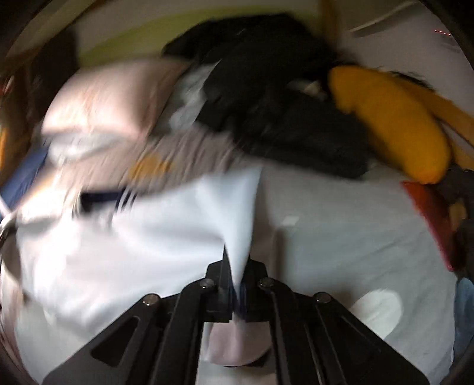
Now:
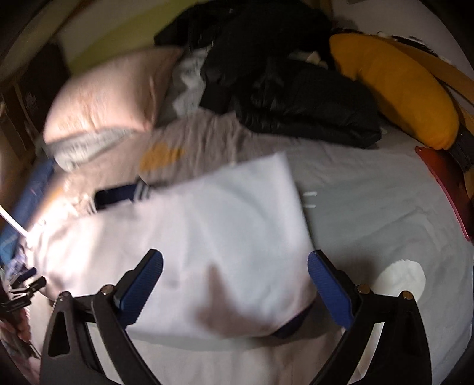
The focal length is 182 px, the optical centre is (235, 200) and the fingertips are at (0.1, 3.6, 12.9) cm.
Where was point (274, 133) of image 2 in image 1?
[263, 157]
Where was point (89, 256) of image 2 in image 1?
[65, 257]
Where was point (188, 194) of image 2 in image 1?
[164, 204]
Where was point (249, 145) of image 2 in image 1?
[236, 167]
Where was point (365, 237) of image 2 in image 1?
[342, 265]
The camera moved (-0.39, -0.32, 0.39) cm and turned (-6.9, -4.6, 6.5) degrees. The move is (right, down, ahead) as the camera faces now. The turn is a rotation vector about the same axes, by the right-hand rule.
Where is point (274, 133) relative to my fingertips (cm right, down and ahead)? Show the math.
Match in image 1: (263, 157)
Lens distortion: small
Without the rotation = (263, 157) rotated by (6.9, 4.6, -6.5) degrees = (273, 128)
Disparity in y = 128 - 133 = -5 px, too small to triangulate
Depth ~ 32.8 cm
Right of the camera ~ 7.5 cm
Down from the camera ~ -12.8 cm
Offset = (right, down, depth) - fingertips = (7.5, -12.8, 32.8) - (0.1, 3.6, 12.9) = (7.4, -16.4, 19.9) cm
Is that point where the fingertips would close? no
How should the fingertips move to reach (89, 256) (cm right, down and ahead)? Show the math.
Match in image 1: (65, 257)
Lens distortion: too large to triangulate
Depth ~ 20.1 cm
Right of the camera ~ -22.2 cm
Down from the camera ~ 8.7 cm
Offset = (right, down, depth) - fingertips = (-22.2, 8.7, 20.1) - (0.1, 3.6, 12.9) = (-22.3, 5.1, 7.2) cm
Is that point where the fingertips would close? no
